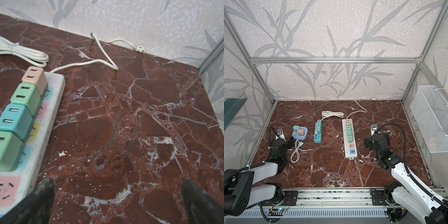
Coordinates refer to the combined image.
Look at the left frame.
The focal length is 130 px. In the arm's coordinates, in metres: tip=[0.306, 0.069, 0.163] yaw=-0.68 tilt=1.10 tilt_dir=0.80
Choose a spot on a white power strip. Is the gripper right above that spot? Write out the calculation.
White power strip: pixel (49, 118)
Going straight down, the gripper lands at: (98, 199)
Gap right in the picture ≈ -0.104 m
Gap up in the picture ≈ 0.119 m
Picture right, in the arm's axes = (cos(yaw), sin(yaw)) = (cos(-0.68), sin(-0.68)) = (0.778, -0.629)
Picture up, in the arm's axes = (-sin(yaw), cos(yaw)) = (0.629, 0.778)
Move = gap right × picture right + gap up × picture up = -0.104 × (0.778, -0.629) + 0.119 × (0.629, 0.778) = (-0.006, 0.158) m
Target = tip + move = (0.306, 0.069) + (-0.006, 0.158) = (0.300, 0.227) m
Distance to move = √((-0.006)² + 0.158²) = 0.158 m
Lined up (within 0.02 m)? 0.158 ≥ 0.02, so no
